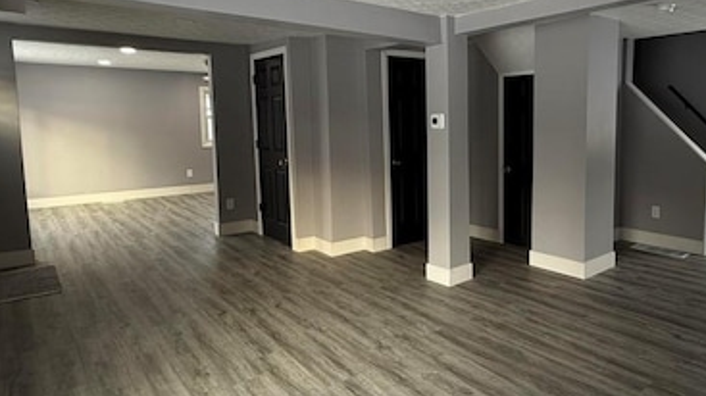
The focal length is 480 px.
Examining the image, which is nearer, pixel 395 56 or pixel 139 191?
pixel 395 56

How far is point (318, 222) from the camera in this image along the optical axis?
5464 mm

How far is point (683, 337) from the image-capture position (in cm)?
277

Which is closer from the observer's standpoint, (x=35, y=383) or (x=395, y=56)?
(x=35, y=383)

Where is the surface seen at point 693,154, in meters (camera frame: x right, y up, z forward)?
(3.50, 0.43, 4.27)

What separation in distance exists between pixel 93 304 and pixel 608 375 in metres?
3.80

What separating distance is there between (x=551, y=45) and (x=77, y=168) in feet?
26.3

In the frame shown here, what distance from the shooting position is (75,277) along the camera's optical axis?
5.03 meters

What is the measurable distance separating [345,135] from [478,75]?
159 cm

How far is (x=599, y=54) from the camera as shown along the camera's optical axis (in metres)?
3.70

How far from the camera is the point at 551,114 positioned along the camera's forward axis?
13.0 feet

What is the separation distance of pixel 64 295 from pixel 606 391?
4235 millimetres

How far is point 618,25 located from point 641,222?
2231 mm

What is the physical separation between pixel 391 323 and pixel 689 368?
1.90 metres

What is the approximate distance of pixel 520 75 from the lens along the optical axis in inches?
187

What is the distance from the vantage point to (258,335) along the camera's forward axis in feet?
11.4

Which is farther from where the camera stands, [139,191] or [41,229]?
[139,191]

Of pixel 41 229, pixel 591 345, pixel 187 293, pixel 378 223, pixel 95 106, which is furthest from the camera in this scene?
pixel 95 106

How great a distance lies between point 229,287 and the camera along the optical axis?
4.48 meters

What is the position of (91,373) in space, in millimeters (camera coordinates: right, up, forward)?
(-1406, -975, 3150)

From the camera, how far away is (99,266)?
211 inches

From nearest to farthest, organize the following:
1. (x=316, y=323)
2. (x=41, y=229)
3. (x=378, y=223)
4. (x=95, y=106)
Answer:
1. (x=316, y=323)
2. (x=378, y=223)
3. (x=41, y=229)
4. (x=95, y=106)

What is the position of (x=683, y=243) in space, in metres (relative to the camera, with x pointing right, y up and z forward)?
(3.48, -0.49, 4.44)
